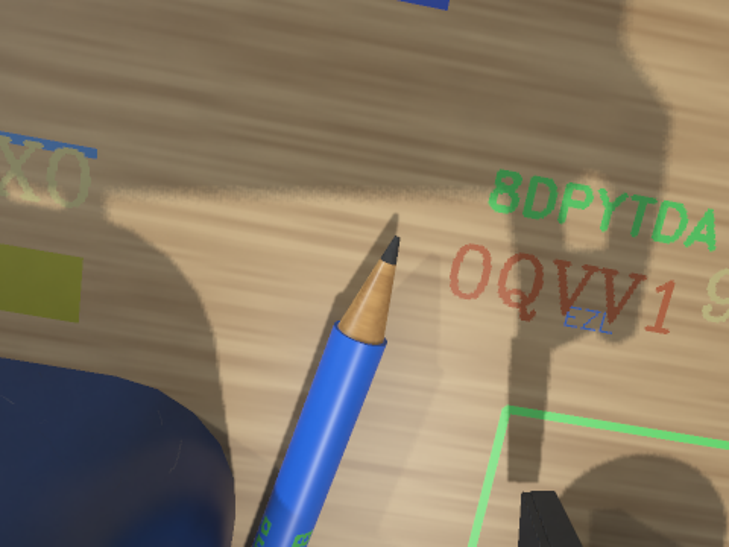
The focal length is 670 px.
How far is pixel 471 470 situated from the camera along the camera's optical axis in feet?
0.474

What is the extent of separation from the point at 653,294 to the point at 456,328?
0.041 meters

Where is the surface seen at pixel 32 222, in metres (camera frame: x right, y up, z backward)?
(-0.064, 0.010, -0.133)

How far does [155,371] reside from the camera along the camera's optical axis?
0.459 feet

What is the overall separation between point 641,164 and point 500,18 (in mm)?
39

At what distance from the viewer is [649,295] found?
0.438 ft

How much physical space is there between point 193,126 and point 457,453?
3.38 inches

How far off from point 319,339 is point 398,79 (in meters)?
0.053

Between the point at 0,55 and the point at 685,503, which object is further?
the point at 685,503

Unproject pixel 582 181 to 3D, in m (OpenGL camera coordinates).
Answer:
(0.042, 0.018, -0.128)

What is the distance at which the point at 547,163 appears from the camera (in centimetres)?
12.7

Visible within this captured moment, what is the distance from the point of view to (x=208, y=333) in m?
0.138

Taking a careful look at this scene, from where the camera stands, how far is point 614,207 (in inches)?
5.08

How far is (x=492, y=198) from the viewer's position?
0.129m

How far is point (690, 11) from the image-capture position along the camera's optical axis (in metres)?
0.120
